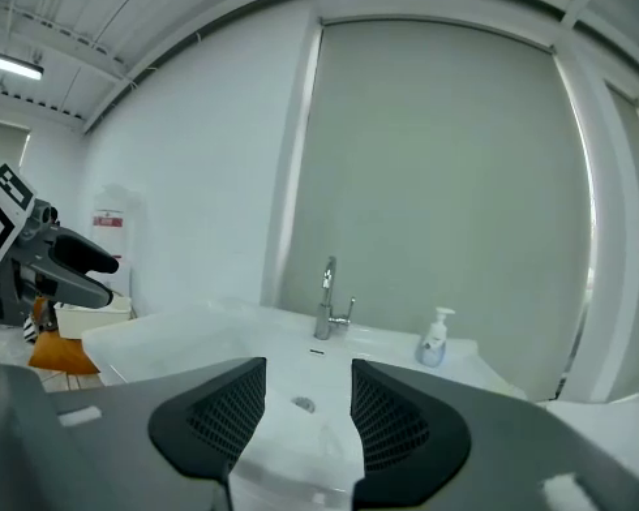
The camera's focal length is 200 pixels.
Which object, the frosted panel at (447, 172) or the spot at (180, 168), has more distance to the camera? The spot at (180, 168), I'd say.
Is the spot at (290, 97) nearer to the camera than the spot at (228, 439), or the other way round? The spot at (228, 439) is the nearer one.
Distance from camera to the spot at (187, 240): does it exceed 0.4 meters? yes
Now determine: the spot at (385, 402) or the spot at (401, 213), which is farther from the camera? That would be the spot at (401, 213).
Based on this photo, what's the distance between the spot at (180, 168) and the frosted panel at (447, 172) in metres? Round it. That's roughly 1.25 meters.
